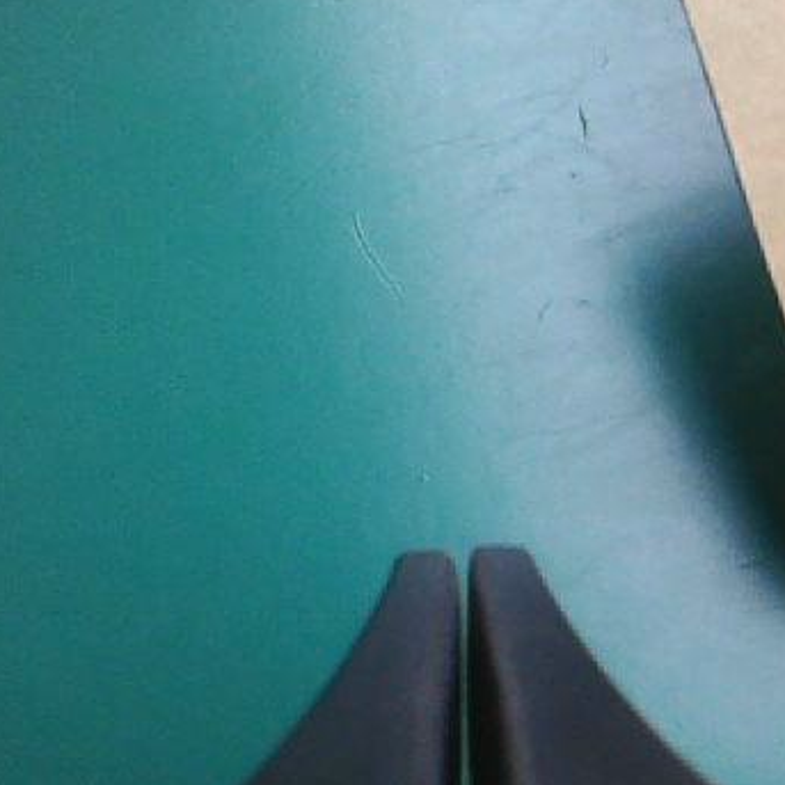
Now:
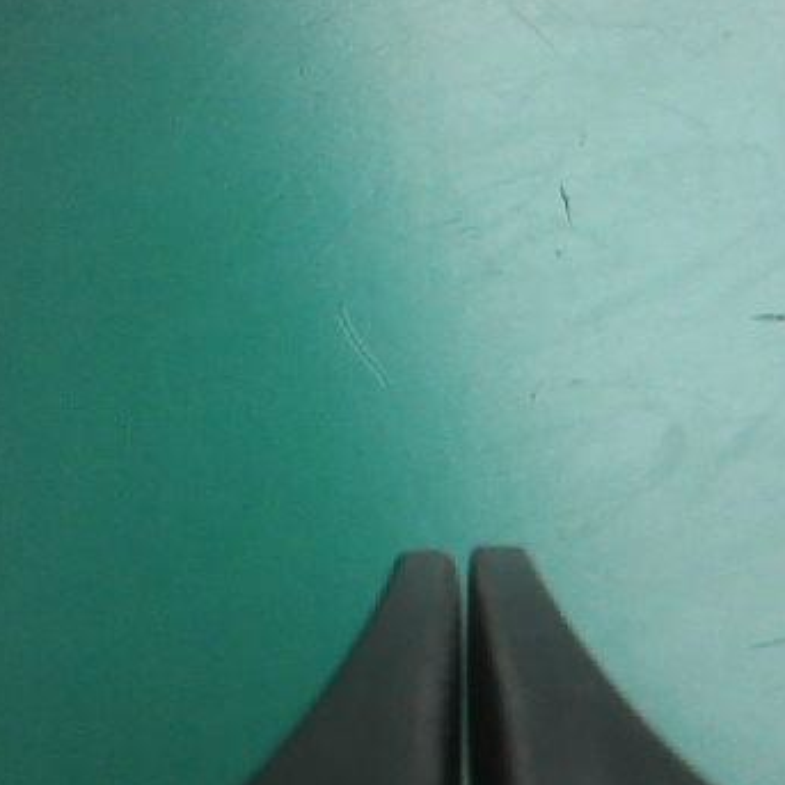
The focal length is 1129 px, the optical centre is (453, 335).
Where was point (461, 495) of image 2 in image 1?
[464, 407]
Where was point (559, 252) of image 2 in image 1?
[574, 174]
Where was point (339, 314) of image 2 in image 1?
[352, 222]
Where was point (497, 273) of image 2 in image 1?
[511, 191]
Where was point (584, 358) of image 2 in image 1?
[593, 279]
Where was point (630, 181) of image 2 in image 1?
[649, 107]
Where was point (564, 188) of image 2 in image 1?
[582, 110]
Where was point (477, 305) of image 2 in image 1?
[489, 221]
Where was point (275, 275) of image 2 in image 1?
[289, 179]
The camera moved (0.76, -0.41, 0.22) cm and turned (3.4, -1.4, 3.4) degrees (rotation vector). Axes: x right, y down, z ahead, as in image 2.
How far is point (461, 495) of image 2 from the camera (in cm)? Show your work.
In image 1: (464, 407)
Lens distortion: small
Without the rotation = (464, 407) rotated by (-3.4, 1.4, -3.4) degrees = (498, 473)
Shift in x = 498 - 461 = 37 px
Pixels from centre = 498 - 453 = 45 px
Depth = (focal length * move right - pixels from centre * move ahead) / shift = (1129 * 0.76 - 45 * 0.22) / 37 = (858.04 - 9.9) / 37 = 848.14 / 37 = 22.9 cm
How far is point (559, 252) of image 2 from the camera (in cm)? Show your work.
In image 1: (574, 174)
Lens distortion: small
Without the rotation = (574, 174) rotated by (-3.4, 1.4, -3.4) degrees = (593, 234)
Shift in x = 593 - 559 = 34 px
Pixels from centre = 593 - 453 = 140 px
Depth = (focal length * move right - pixels from centre * move ahead) / shift = (1129 * 0.76 - 140 * 0.22) / 34 = (858.04 - 30.8) / 34 = 827.24 / 34 = 24.3 cm
